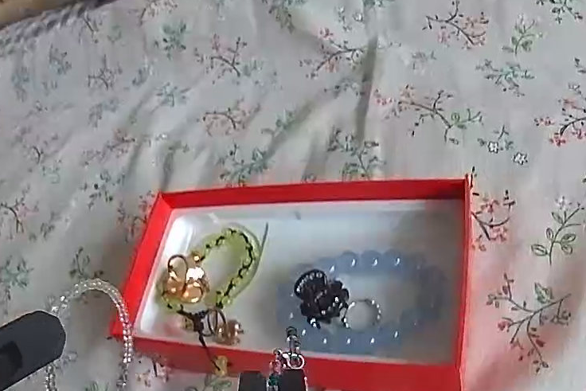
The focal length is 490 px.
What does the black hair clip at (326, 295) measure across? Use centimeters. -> 2.3
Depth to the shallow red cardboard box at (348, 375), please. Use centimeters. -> 21.8
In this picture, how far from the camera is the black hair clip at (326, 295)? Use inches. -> 8.8
